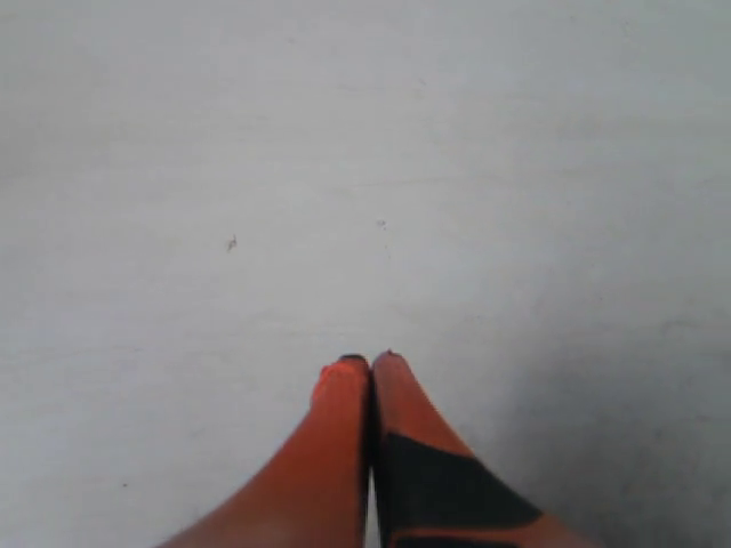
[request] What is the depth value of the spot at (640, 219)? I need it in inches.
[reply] About 11.3 inches.
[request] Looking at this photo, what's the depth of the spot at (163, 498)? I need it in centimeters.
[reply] Approximately 19.4 centimeters.
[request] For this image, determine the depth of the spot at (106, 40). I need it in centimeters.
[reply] Depth: 26.5 centimeters.
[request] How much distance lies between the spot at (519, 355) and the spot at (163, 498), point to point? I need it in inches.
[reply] Somewhere around 5.9 inches.
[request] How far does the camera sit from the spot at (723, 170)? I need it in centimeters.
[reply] 31.1 centimeters from the camera.
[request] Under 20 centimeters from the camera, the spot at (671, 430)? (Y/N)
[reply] N
